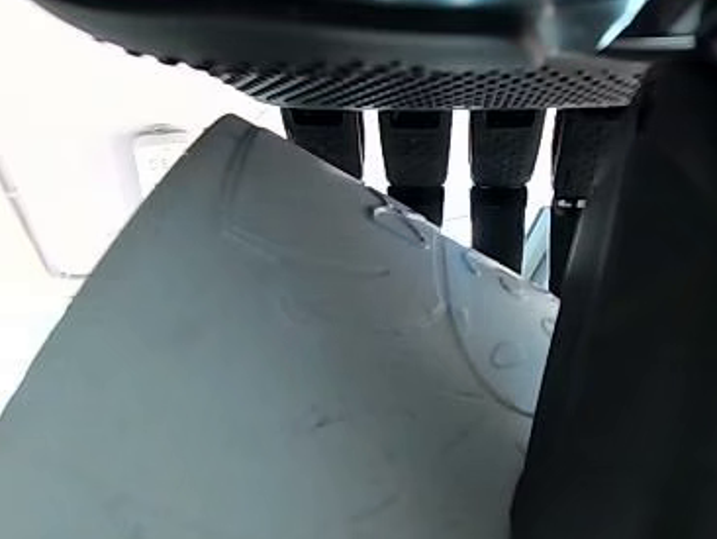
<question>So how far away from us is the cup at x=267, y=410 in this picture? Measure in metres.</question>
<answer>around 0.071 m</answer>
<question>From where this photo was taken, how far away is point x=520, y=67? Measure in metres.</question>
<answer>around 0.059 m</answer>
<question>Compute the depth of point x=492, y=487 in camera coordinates. Measure in metres.</question>
<answer>around 0.072 m</answer>
